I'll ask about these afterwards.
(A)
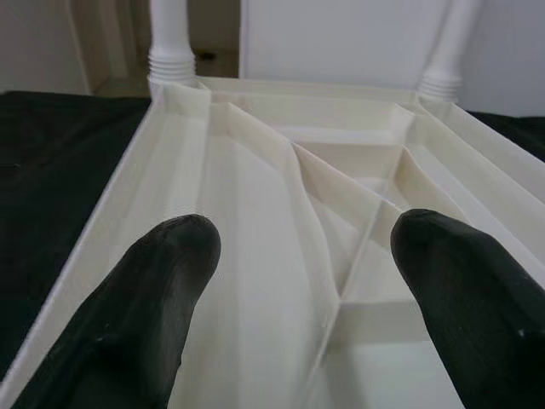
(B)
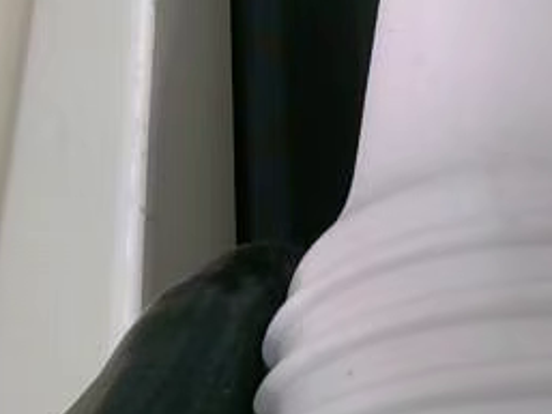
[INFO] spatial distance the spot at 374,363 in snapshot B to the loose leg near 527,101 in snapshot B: 3.1 centimeters
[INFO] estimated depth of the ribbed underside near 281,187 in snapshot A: 26.2 centimeters
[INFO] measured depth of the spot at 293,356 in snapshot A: 14.6 centimeters
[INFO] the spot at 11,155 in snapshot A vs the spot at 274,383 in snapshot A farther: the spot at 11,155 in snapshot A
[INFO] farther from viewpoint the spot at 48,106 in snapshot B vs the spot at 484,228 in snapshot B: the spot at 48,106 in snapshot B
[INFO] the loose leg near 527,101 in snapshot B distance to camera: 7.7 centimeters
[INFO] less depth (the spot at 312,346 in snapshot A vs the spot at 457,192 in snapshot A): the spot at 312,346 in snapshot A
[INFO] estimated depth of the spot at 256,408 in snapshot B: 7.0 centimeters
